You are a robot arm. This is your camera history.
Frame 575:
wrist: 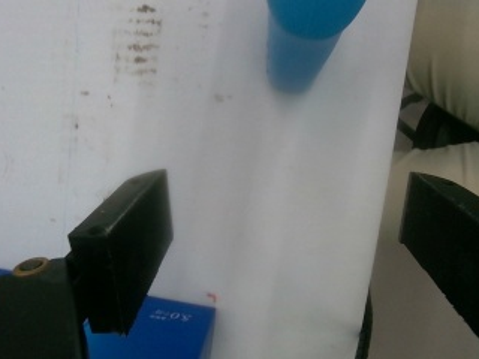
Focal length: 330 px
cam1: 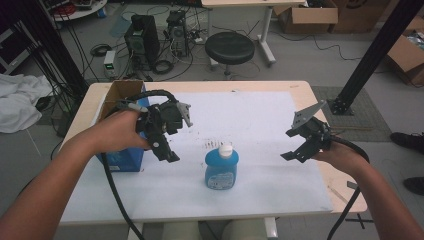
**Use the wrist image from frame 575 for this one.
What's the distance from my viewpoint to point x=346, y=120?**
Approximately 287 mm

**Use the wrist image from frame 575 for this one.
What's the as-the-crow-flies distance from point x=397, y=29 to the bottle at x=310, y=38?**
Approximately 178 mm

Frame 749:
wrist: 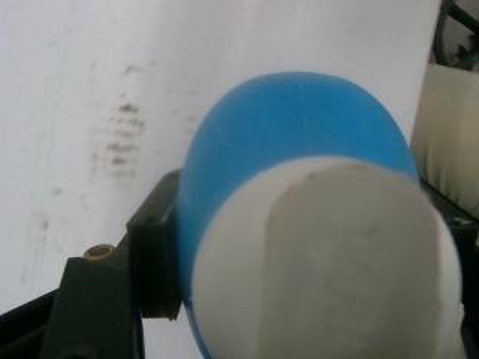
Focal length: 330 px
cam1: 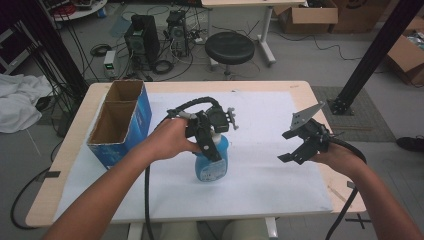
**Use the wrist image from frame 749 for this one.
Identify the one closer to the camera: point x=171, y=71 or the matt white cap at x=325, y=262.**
The matt white cap at x=325, y=262

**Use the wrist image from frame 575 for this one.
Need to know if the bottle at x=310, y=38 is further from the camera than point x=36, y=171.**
No

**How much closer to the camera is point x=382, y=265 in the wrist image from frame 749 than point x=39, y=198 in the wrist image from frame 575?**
261 mm

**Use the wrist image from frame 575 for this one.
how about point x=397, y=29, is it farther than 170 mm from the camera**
Yes

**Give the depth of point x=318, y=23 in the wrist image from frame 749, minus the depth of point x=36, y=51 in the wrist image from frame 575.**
-42 mm

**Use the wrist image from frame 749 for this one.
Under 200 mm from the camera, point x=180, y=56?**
No

